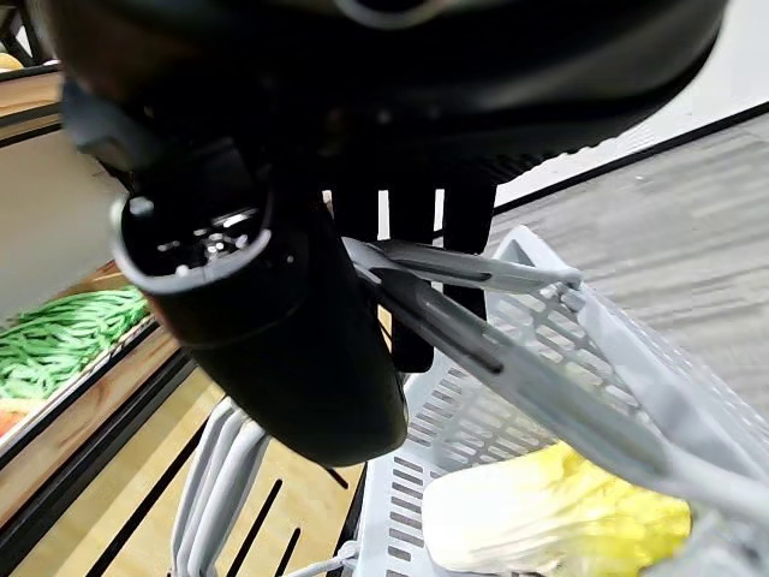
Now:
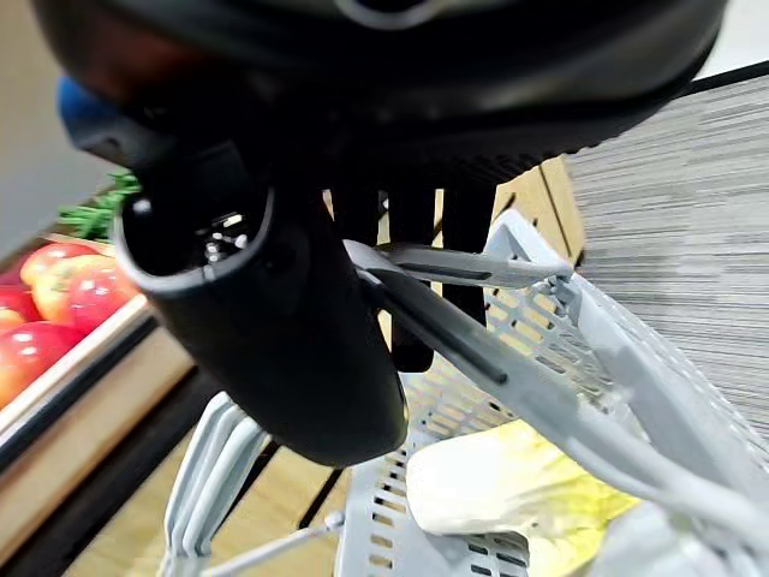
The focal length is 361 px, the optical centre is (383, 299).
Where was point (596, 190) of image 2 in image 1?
hidden
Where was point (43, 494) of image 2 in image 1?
out of view
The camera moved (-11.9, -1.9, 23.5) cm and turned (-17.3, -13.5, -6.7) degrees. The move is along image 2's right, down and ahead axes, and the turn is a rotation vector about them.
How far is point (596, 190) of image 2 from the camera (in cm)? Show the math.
In image 1: hidden, so can't triangulate
Estimated depth ≈ 116.2 cm
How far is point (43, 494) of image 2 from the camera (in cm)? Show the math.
In image 1: out of view, so can't triangulate
Estimated depth ≈ 21.5 cm
